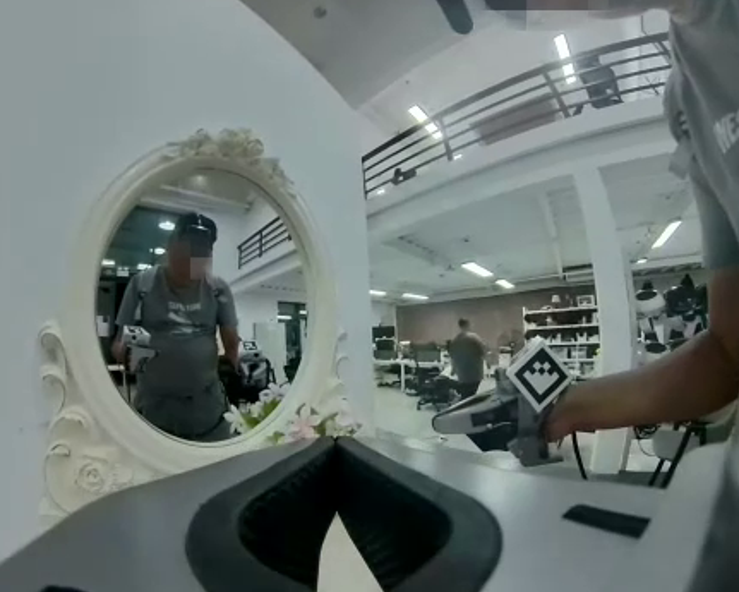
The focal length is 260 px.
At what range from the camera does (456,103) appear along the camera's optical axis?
2772 mm

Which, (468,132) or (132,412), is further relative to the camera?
(468,132)

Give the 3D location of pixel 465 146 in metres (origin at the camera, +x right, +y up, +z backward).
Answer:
(1.117, 1.697, -2.716)

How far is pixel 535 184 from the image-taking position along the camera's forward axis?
2080 millimetres

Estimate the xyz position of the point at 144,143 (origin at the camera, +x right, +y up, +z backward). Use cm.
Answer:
(-39.2, 28.6, -32.9)

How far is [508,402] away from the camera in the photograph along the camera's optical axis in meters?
0.299

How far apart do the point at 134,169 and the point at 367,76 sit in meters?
4.771

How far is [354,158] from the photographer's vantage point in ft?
2.874

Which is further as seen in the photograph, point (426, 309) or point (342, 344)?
point (426, 309)

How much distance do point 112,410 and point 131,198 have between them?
13.90 inches

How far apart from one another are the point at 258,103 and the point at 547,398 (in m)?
0.825

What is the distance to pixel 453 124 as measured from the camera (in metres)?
2.809

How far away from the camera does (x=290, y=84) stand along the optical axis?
25.62 inches

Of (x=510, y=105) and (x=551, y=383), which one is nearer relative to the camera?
(x=551, y=383)

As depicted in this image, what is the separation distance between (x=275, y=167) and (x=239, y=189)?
0.096m

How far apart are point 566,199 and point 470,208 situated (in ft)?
4.029

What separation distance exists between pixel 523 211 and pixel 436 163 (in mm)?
1165

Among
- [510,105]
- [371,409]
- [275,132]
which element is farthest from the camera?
[510,105]

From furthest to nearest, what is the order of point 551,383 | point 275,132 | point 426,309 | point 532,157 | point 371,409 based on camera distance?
point 426,309
point 532,157
point 371,409
point 275,132
point 551,383

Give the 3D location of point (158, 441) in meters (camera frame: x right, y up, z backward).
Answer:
(-0.342, -0.240, -0.305)

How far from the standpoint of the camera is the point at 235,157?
46.5cm

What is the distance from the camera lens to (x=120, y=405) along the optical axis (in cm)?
27.5

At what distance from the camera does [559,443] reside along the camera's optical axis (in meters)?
0.286
